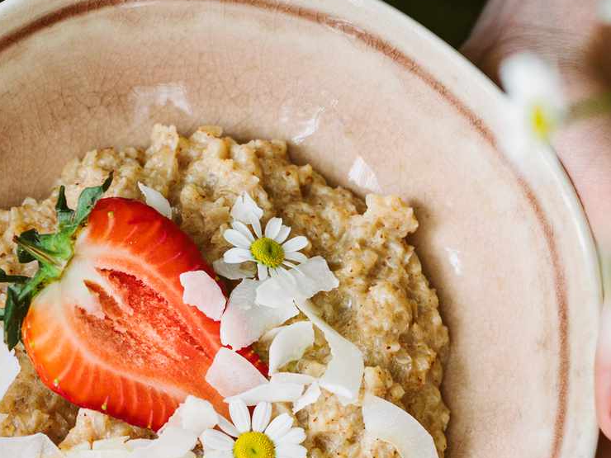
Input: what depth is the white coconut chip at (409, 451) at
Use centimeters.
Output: 32.0
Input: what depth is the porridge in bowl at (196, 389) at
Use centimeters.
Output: 32.1
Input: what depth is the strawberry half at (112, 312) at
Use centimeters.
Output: 31.3
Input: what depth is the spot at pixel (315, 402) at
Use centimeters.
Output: 31.7
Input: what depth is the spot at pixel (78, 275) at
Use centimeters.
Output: 30.9
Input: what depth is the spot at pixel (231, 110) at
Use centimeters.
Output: 34.9
